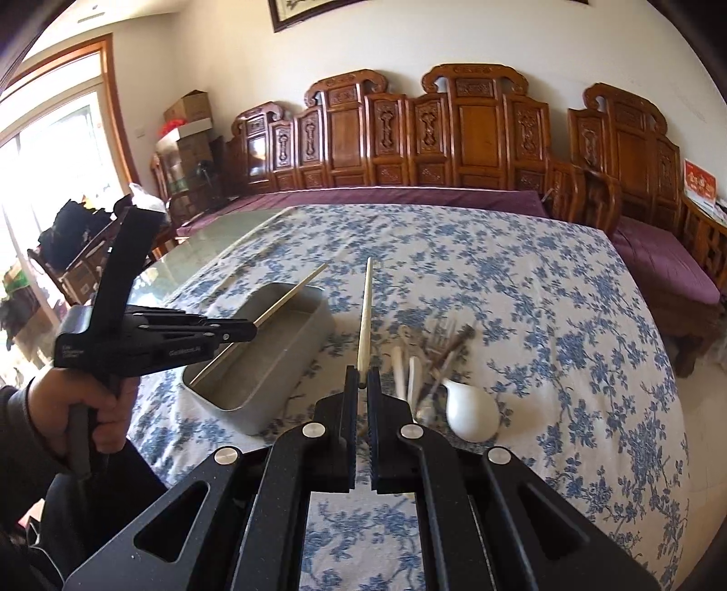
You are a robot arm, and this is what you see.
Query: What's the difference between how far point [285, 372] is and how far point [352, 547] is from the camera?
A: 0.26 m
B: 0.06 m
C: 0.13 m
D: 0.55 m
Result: C
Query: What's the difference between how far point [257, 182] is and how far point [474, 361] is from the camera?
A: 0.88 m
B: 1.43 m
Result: B
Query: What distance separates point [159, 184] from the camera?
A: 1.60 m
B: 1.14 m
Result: A
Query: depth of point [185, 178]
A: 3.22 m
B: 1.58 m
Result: B
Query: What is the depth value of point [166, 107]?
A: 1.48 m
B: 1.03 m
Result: A
